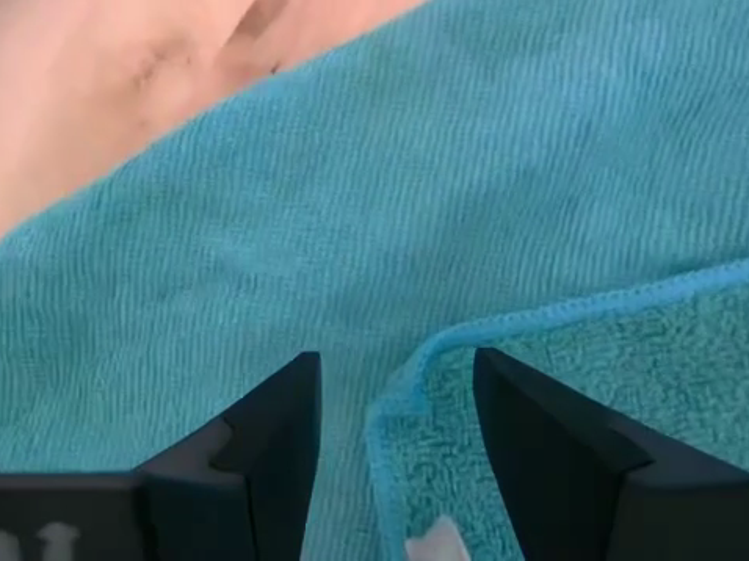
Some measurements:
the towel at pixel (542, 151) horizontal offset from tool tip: Right by 3.9 cm
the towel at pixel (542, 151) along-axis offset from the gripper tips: 3.5 cm
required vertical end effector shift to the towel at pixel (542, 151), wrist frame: Up by 4.3 cm
